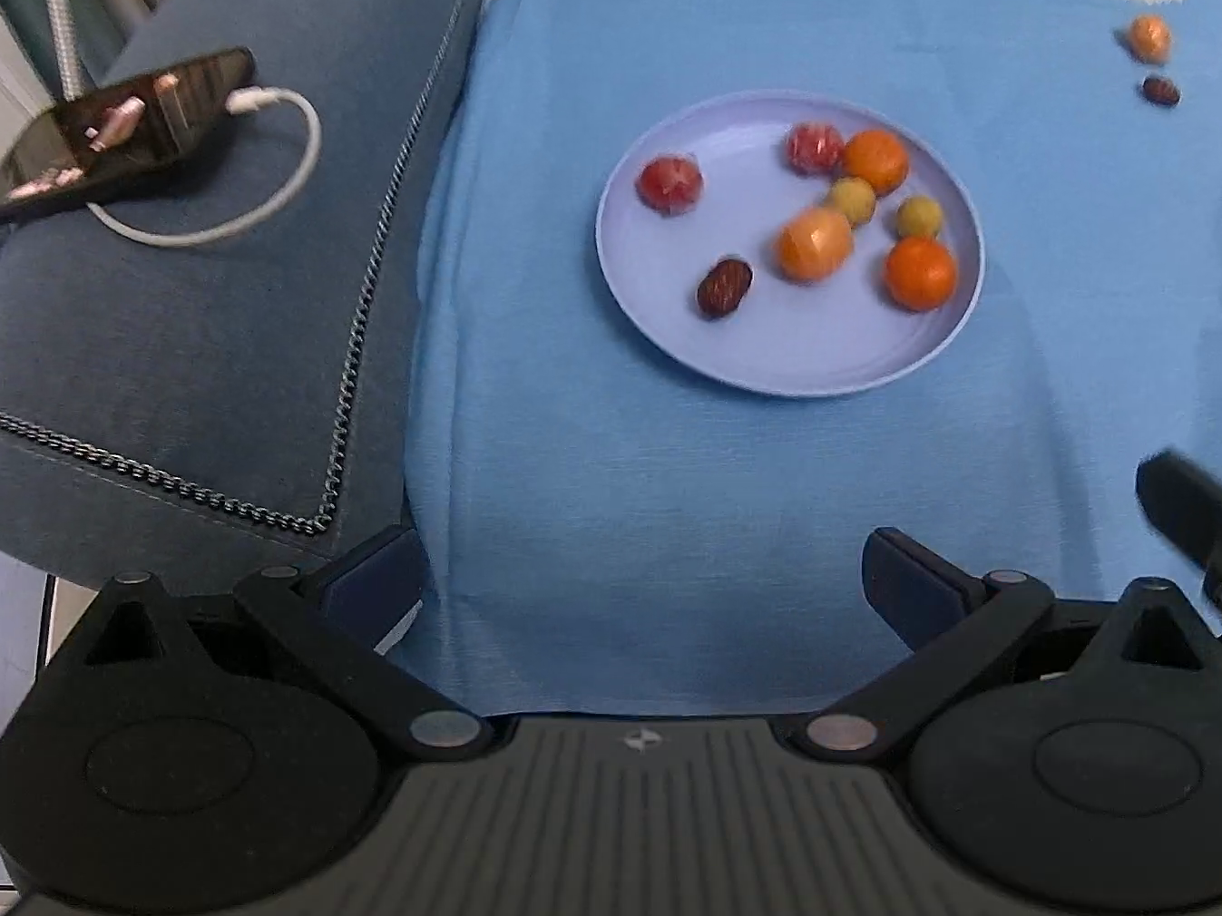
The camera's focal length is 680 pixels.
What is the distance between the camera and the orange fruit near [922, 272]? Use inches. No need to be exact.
The orange fruit near [922, 272] is at a depth of 12 inches.
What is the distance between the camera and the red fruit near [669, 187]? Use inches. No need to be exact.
The red fruit near [669, 187] is at a depth of 13 inches.
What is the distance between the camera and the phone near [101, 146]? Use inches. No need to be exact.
The phone near [101, 146] is at a depth of 8 inches.
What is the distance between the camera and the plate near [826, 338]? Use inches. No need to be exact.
The plate near [826, 338] is at a depth of 12 inches.
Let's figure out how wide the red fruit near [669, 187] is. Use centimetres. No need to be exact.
The true width of the red fruit near [669, 187] is 3 centimetres.
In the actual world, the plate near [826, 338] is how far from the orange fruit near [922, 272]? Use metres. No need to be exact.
A straight line from the plate near [826, 338] to the orange fruit near [922, 272] would be 0.06 metres long.
